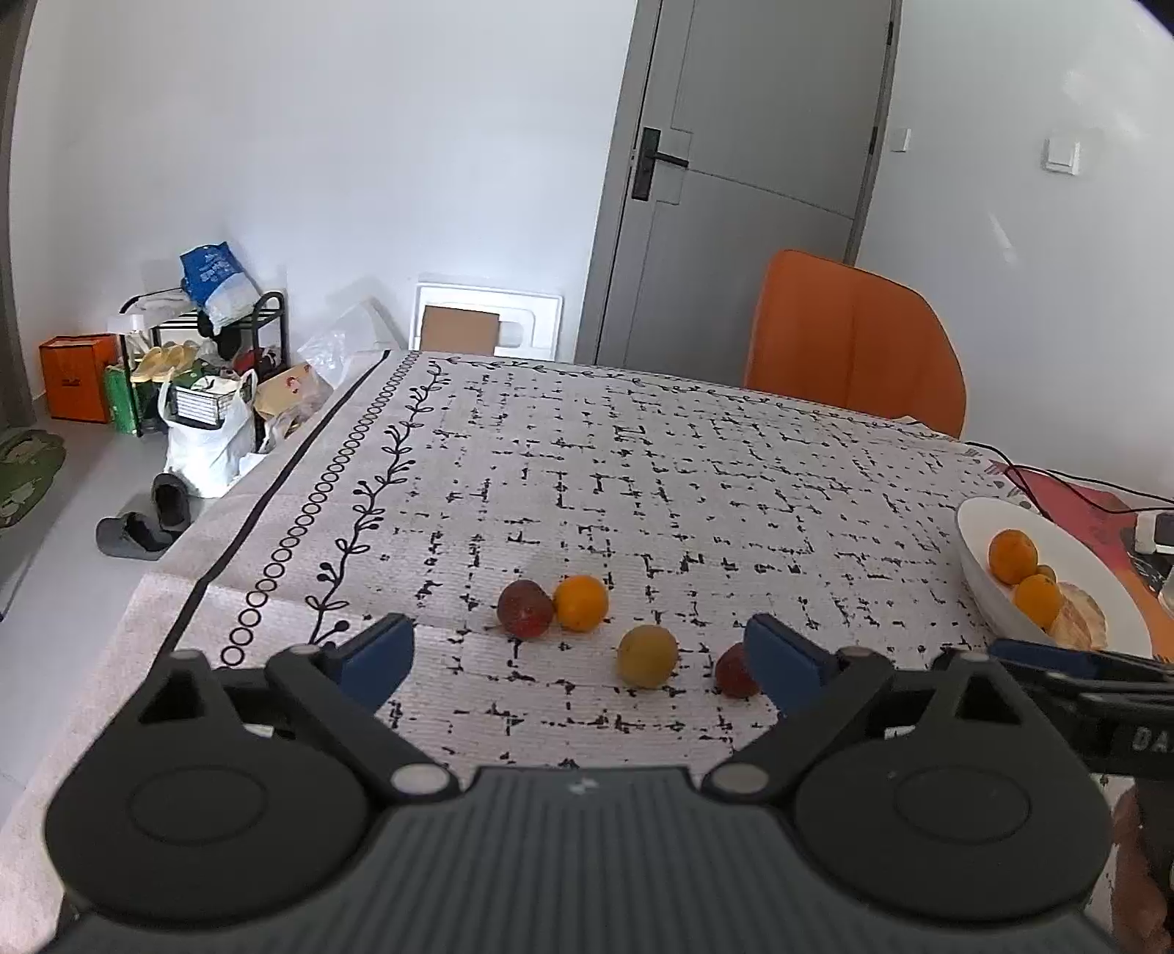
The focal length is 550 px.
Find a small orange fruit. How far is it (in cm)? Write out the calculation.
Position in the image: (580, 597)
Edge pixels: (581, 575), (581, 632)
Span in the image = 632 - 575 = 57 px
Real span: about 2.5 cm
Depth = focal length * real span / span in the image = 550 * 2.5 / 57 = 24.1 cm
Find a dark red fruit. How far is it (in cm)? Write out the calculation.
Position in the image: (523, 607)
Edge pixels: (504, 590), (545, 631)
Span in the image = sqrt((545 - 504)^2 + (631 - 590)^2) = 58 px
Real span: about 2.5 cm
Depth = focal length * real span / span in the image = 550 * 2.5 / 58 = 23.7 cm
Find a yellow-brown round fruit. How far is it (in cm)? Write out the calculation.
Position in the image: (646, 657)
Edge pixels: (617, 657), (678, 657)
Span in the image = 678 - 617 = 61 px
Real span: about 2.5 cm
Depth = focal length * real span / span in the image = 550 * 2.5 / 61 = 22.5 cm
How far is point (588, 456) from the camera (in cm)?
37.7
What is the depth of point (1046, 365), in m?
0.837
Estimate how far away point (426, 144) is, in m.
1.369
